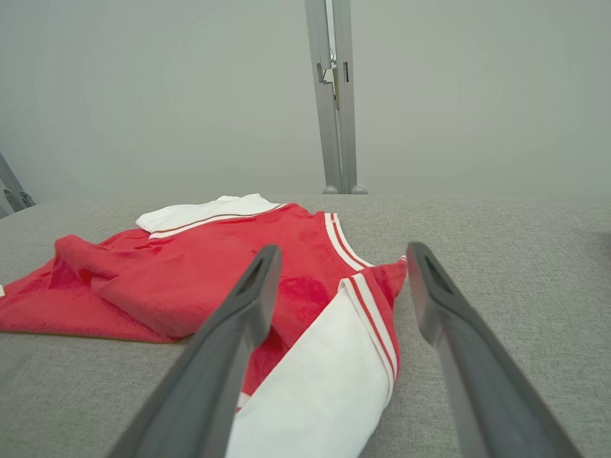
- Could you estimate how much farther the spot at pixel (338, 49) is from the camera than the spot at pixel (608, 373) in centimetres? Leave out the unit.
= 41.8
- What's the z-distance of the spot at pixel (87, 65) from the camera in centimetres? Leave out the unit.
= 74.3
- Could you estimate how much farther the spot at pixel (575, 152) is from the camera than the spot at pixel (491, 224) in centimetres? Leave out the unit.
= 25.2
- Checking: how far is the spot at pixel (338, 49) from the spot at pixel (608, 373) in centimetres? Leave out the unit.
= 61.7
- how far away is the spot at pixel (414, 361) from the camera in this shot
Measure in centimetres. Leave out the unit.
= 20.3
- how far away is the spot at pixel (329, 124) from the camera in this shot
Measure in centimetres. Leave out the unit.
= 67.7
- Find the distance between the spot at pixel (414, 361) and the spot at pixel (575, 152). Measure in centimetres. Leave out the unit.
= 64.5
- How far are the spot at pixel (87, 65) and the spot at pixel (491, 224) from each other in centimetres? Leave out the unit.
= 89.9
